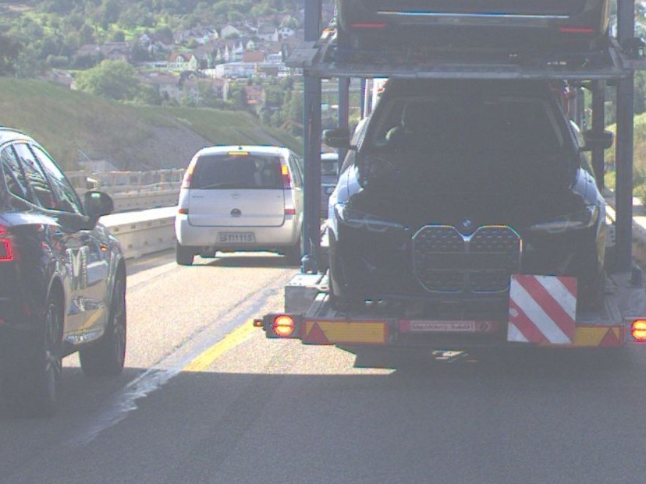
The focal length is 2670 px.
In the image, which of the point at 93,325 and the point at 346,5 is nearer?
the point at 93,325

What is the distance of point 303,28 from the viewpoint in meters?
17.3

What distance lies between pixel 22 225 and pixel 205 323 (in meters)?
9.08

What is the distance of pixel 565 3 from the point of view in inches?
675

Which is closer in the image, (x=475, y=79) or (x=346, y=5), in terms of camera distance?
(x=475, y=79)

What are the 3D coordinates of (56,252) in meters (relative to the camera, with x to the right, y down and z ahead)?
(-1.36, 0.05, 13.84)

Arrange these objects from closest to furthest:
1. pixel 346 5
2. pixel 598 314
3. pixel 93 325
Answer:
pixel 93 325
pixel 598 314
pixel 346 5

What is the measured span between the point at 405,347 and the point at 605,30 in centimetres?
246

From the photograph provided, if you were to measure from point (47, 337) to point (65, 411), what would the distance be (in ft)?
4.21

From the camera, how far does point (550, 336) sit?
54.4 feet

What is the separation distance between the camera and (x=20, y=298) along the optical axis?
45.5 feet

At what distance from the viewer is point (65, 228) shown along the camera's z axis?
14.8 metres

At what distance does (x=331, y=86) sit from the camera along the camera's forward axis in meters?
20.3

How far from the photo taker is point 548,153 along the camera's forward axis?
17.3m

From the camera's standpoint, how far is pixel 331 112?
20355 mm

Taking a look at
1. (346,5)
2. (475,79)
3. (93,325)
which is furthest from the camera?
(346,5)

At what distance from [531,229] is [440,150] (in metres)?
1.29

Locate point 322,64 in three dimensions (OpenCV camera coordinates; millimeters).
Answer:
(-4, -1162, 17625)

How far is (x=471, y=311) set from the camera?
19458 mm

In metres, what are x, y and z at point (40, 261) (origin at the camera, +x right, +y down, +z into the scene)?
(-1.46, 0.10, 13.91)

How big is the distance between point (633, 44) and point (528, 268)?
2179 mm

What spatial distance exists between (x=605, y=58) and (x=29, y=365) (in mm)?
5297
